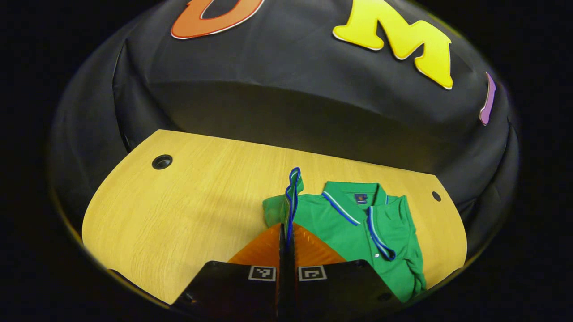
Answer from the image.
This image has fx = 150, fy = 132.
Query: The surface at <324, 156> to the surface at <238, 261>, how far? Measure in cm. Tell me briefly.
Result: ~36 cm
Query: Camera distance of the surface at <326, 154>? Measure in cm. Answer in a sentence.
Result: It's 38 cm away.
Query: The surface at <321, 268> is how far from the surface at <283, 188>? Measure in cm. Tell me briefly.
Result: About 23 cm.
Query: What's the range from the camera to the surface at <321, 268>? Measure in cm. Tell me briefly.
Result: 6 cm or so.
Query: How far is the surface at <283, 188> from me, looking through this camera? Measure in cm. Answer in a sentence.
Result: I'd estimate 29 cm.
